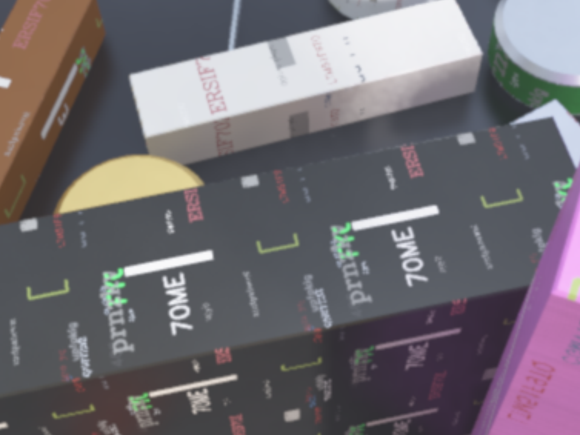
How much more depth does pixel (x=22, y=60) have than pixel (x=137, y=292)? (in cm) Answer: 23.6 cm.
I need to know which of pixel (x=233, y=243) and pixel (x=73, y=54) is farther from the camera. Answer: Pixel (x=73, y=54).
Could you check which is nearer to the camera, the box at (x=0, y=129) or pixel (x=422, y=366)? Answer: Pixel (x=422, y=366).
